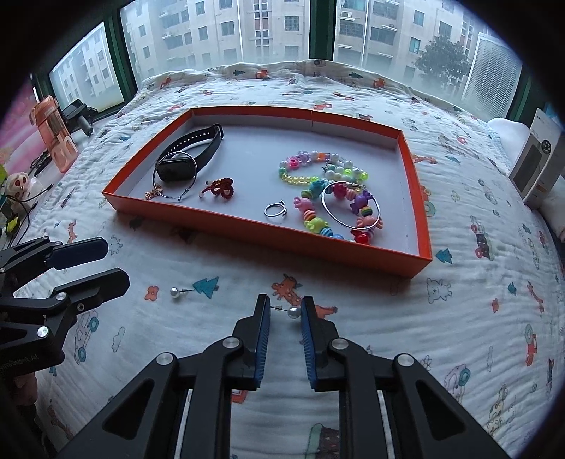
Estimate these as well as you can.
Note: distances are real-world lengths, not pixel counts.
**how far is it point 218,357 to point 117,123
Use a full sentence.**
The estimated distance from point 117,123 to point 218,357 is 0.589 m.

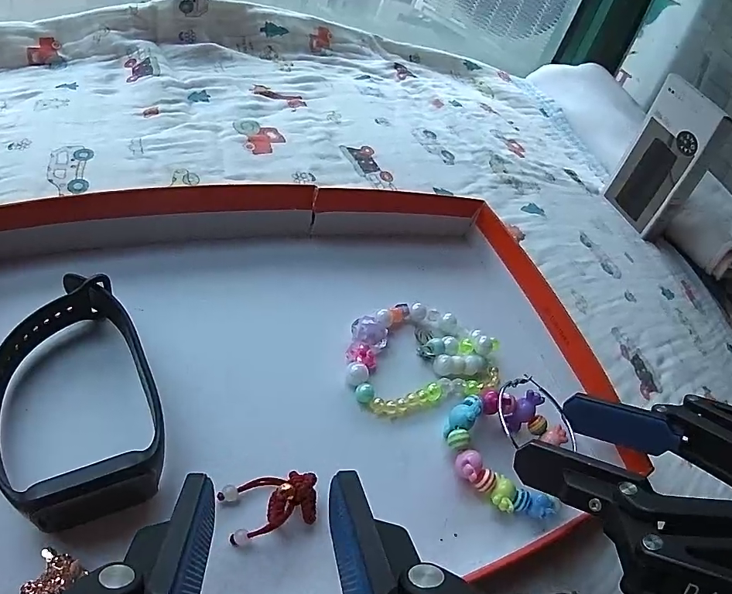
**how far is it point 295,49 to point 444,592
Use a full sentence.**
The estimated distance from point 444,592 to point 295,49 is 0.489 m.

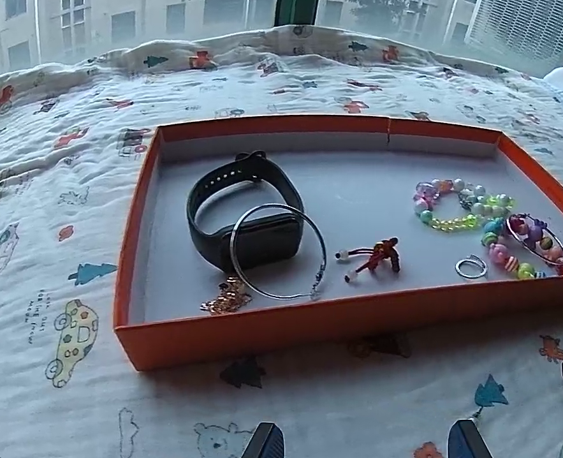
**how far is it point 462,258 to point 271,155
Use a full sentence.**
The estimated distance from point 271,155 to point 462,258 is 0.163 m.

